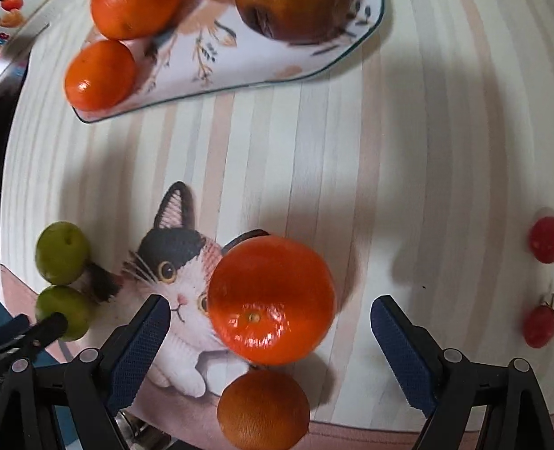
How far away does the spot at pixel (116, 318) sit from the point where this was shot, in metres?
It's 0.200m away.
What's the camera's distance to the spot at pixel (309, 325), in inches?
It's roughly 4.4in from the lens.
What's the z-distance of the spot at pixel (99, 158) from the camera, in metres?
Approximately 0.204m.
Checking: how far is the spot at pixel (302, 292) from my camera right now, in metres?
About 0.112m.
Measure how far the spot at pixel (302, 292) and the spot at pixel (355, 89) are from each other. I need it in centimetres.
~12.1cm
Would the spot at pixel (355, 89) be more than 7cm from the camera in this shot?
yep
